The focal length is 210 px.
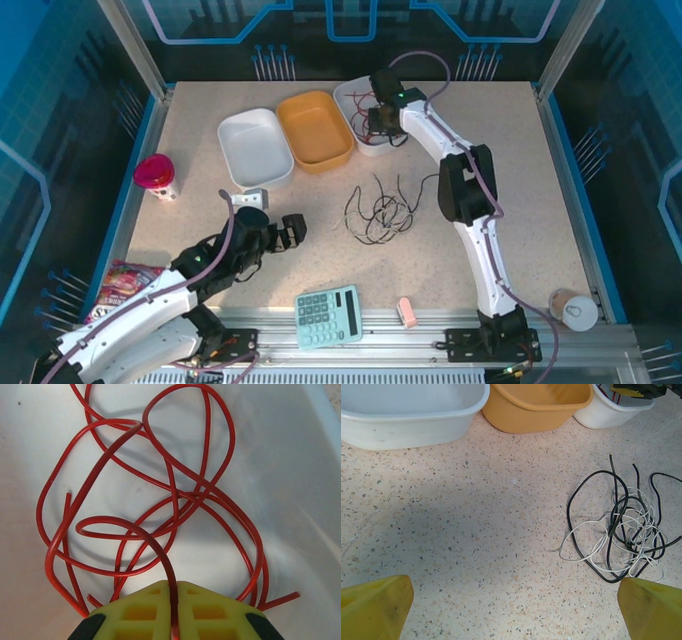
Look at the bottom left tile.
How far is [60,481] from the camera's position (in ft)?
0.47

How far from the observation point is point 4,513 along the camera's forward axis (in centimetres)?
11.8

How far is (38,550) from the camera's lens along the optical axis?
128 mm

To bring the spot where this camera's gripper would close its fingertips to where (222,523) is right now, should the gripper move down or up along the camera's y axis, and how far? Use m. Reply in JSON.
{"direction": "up", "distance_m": 0.029}

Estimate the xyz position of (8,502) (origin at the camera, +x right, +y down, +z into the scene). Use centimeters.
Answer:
(-9.7, -0.7, 12.3)

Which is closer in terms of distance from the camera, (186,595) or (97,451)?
(186,595)

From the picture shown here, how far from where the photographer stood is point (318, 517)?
0.385 feet

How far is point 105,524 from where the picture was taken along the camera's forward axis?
13.8cm

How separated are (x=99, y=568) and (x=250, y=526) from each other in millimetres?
99

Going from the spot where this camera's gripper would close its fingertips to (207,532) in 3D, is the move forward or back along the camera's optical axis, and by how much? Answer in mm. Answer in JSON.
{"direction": "forward", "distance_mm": 39}

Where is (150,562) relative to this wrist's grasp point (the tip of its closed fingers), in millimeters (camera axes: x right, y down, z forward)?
(-15, -3, 41)

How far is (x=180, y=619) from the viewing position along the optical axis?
0.201 feet

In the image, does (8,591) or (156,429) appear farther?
(156,429)

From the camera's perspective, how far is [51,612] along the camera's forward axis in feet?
0.39

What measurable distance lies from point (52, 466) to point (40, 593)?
0.08 metres

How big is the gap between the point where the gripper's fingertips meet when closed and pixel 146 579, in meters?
0.04

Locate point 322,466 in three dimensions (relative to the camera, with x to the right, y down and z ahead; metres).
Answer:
(0.084, -0.027, 0.115)

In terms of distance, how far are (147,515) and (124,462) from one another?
3.9cm

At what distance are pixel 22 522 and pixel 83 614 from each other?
0.223 ft

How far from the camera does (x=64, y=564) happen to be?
0.14 metres

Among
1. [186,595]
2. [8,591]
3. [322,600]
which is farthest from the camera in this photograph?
[322,600]

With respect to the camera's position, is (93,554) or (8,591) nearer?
(8,591)

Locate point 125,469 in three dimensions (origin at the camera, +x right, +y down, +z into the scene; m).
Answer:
(-0.029, -0.028, 0.133)

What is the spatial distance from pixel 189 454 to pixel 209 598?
92mm

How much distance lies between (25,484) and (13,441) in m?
0.03

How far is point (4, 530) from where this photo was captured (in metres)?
0.12

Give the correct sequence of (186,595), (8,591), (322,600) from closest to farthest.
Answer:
(186,595) → (8,591) → (322,600)
